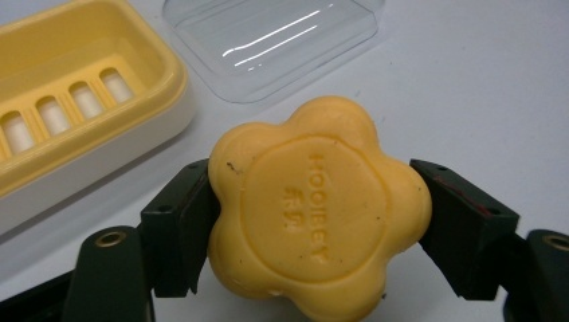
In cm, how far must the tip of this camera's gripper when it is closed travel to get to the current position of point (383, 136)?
6.5

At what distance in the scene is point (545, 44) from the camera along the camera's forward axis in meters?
0.194

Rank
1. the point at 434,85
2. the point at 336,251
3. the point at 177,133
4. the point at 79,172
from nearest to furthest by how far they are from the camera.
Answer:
the point at 336,251, the point at 79,172, the point at 177,133, the point at 434,85

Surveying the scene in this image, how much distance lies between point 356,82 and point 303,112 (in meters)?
0.112

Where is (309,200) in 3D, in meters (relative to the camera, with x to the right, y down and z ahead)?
(0.006, 0.009, 0.070)

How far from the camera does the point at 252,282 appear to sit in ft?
0.236

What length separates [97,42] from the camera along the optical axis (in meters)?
0.167

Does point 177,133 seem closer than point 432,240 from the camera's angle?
No

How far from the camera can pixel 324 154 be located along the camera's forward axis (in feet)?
0.229

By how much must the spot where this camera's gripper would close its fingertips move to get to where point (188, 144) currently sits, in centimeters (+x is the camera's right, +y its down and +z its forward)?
(-6.0, -1.6, 4.0)

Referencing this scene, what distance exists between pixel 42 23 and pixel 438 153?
0.708ft

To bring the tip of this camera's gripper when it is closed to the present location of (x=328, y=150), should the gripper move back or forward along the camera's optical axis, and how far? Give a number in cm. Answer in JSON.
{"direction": "back", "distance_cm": 4.4}

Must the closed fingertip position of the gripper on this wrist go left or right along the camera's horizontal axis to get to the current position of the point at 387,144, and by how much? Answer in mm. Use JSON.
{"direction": "right", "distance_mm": 45}

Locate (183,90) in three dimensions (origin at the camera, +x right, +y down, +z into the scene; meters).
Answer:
(-0.047, -0.032, 0.133)

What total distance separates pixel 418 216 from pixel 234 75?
0.459 ft

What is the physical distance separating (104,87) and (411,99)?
0.175 m

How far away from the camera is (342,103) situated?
7.6cm

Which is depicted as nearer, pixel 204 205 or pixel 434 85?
pixel 204 205

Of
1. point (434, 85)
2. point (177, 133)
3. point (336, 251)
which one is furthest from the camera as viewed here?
point (434, 85)

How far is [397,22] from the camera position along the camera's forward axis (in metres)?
0.206

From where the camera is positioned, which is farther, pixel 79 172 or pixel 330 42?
pixel 330 42

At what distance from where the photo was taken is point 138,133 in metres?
0.128

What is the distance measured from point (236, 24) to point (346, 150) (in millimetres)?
169

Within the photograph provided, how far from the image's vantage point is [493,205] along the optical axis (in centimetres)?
6.9

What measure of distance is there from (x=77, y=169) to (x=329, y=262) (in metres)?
0.112

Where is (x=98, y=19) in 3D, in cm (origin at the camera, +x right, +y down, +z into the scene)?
(-10.4, -7.9, 16.1)

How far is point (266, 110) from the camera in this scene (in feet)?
0.541
